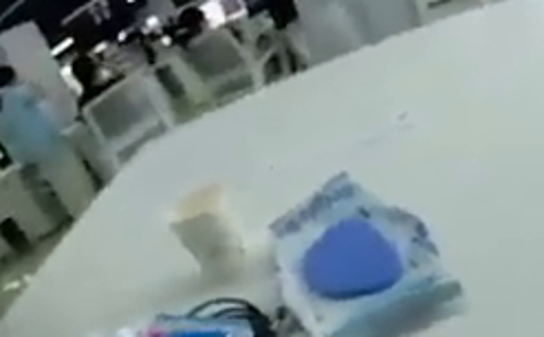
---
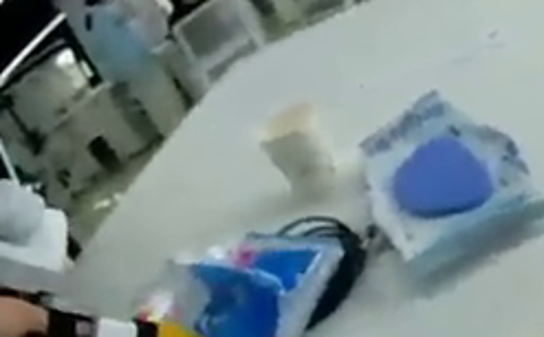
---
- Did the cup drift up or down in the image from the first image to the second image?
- Up
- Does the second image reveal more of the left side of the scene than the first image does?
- Yes
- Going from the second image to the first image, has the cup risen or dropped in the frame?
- Dropped
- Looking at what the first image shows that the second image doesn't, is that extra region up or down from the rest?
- Up
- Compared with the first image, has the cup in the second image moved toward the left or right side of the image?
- Right
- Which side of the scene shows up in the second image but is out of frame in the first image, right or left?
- Left
